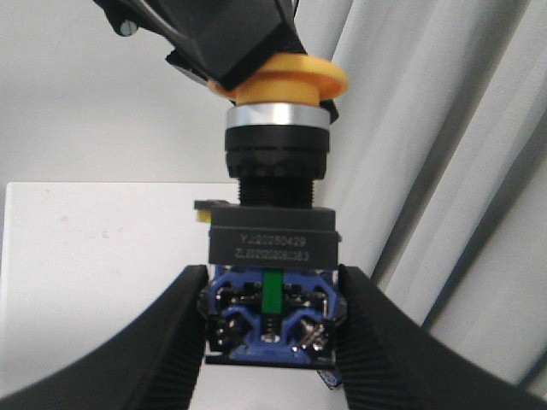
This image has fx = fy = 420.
- I want to know how far point x=43, y=363 is from the camera.
- Around 0.523 meters.
- How much distance separates the camera from point x=467, y=301?
- Around 0.503 meters.
- Depth to point x=320, y=178, please.
- Around 0.107 meters.
- How far is point x=279, y=276 from where the picture was taken?
- Around 0.099 meters.
- Is it point x=79, y=244 or point x=136, y=178 that's farther from the camera?
- Point x=136, y=178.
- Estimate the camera's range to point x=439, y=19.
- Around 0.489 meters.
